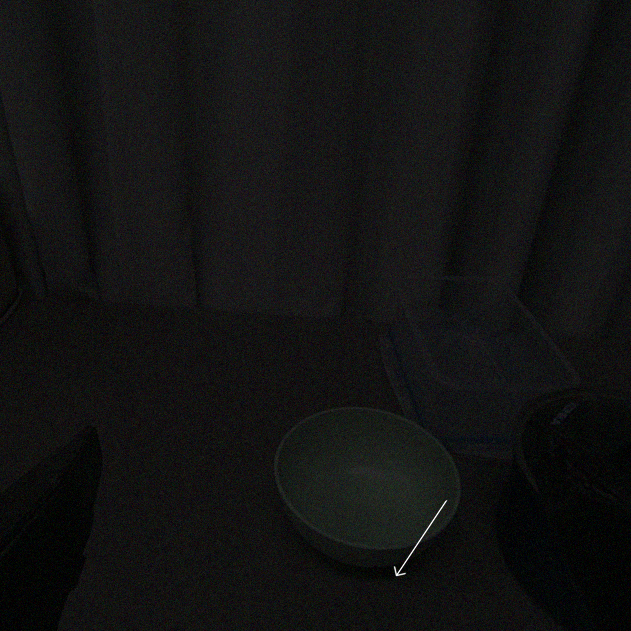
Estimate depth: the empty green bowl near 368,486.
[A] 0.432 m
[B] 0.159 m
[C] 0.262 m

A

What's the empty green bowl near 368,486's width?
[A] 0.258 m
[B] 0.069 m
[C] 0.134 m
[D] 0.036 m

C

